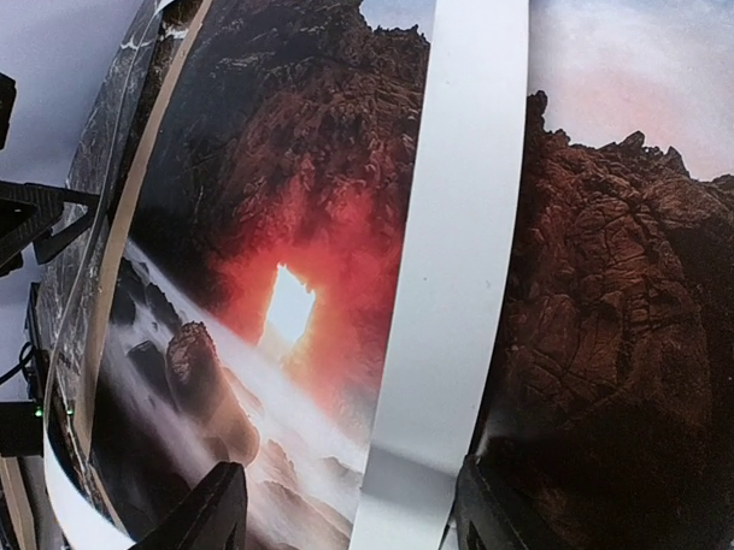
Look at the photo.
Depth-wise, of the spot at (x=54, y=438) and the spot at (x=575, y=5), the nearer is the spot at (x=575, y=5).
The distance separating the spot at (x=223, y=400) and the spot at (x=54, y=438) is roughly fourteen inches.
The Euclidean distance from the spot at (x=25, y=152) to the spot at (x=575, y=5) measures twenty-one inches.
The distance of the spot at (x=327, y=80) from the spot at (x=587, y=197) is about four inches.
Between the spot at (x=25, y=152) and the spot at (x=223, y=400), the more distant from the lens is the spot at (x=25, y=152).
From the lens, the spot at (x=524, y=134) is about four inches away.
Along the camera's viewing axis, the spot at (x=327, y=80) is five inches out.
